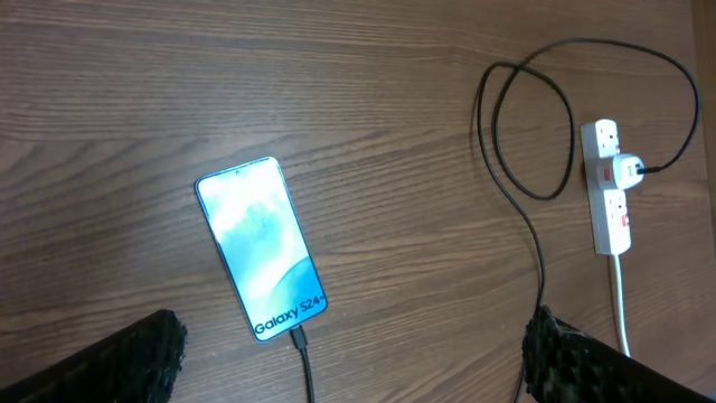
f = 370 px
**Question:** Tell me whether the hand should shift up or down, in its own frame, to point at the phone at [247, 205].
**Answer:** down

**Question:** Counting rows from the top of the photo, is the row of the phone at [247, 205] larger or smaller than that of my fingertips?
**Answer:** smaller

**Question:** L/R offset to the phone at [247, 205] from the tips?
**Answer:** 9.9 centimeters to the left

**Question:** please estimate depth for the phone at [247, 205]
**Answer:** 32.6 centimeters

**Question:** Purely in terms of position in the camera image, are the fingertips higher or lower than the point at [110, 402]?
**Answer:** higher

